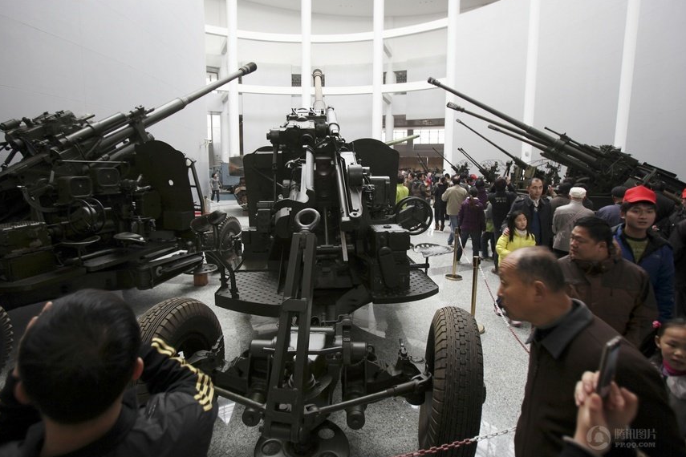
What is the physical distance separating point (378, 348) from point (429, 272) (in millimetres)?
3047

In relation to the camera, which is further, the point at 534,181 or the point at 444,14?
the point at 444,14

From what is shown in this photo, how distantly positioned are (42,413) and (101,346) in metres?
0.18

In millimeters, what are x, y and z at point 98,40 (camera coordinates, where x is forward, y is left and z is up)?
(6806, 4537, 3488)

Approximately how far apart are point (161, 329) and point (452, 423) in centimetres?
175

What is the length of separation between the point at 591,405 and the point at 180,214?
5479 millimetres

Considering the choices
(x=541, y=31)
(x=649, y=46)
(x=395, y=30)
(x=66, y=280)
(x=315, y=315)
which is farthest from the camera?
(x=395, y=30)

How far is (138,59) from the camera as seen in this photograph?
323 inches

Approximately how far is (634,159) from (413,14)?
2265cm

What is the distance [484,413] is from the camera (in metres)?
2.80

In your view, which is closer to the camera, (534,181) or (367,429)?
(367,429)

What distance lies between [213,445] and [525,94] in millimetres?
17457

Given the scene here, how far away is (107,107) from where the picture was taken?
23.6ft

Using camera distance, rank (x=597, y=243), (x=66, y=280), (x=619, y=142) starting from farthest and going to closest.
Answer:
1. (x=619, y=142)
2. (x=66, y=280)
3. (x=597, y=243)

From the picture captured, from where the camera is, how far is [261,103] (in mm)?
23936

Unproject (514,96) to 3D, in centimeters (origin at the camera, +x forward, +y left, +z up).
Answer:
(1686, -763, 590)

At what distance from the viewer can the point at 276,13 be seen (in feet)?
82.4

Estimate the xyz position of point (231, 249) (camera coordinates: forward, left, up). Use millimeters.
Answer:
(5509, 1634, -305)

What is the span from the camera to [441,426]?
2003 mm

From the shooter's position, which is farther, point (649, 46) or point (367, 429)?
point (649, 46)

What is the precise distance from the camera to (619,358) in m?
1.10

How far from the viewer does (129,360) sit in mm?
892

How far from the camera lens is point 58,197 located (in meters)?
3.92
